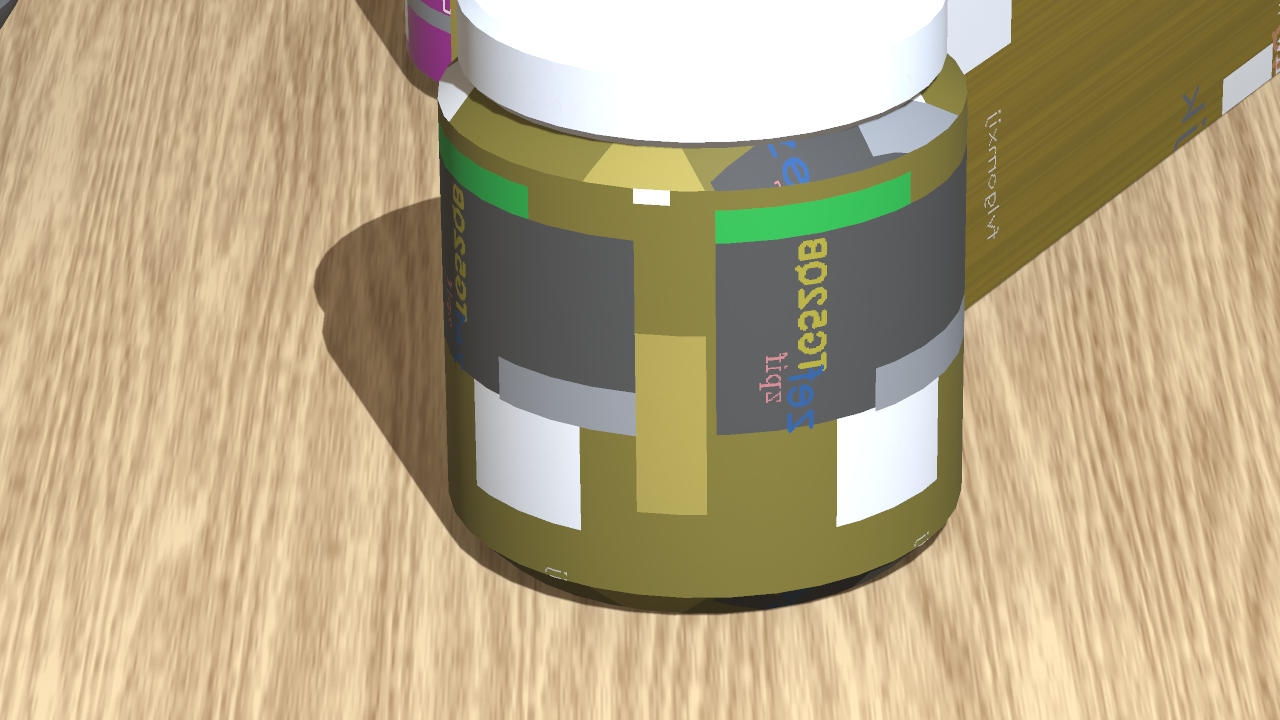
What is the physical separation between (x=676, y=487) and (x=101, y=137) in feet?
0.808

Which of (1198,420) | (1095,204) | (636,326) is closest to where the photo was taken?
(636,326)

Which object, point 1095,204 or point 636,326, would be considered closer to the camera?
point 636,326

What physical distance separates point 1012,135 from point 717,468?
0.153m

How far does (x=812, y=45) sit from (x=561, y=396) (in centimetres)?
7.2

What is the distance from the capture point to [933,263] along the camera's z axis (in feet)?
2.986

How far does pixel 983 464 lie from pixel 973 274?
6.7cm

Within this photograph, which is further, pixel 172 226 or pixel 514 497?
pixel 172 226

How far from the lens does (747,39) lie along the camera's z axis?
34.91 inches

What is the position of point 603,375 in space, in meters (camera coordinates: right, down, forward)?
(-0.006, 0.003, 0.899)

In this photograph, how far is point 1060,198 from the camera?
41.53 inches

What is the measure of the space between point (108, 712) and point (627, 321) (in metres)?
0.105

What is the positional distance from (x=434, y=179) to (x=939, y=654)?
22.2cm

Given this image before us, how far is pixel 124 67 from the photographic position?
114.6 centimetres

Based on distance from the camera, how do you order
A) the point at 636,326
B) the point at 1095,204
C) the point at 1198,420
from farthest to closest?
the point at 1095,204
the point at 1198,420
the point at 636,326

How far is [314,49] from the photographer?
1.154 m

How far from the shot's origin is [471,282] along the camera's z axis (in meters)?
0.913

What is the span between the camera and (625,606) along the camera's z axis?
0.922 meters

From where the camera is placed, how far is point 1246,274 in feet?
3.425

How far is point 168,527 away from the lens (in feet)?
3.121

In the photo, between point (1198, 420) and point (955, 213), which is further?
point (1198, 420)

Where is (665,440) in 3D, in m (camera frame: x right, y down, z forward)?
(0.004, 0.013, 0.901)

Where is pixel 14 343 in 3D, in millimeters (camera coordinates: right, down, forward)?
(-116, -3, 1021)
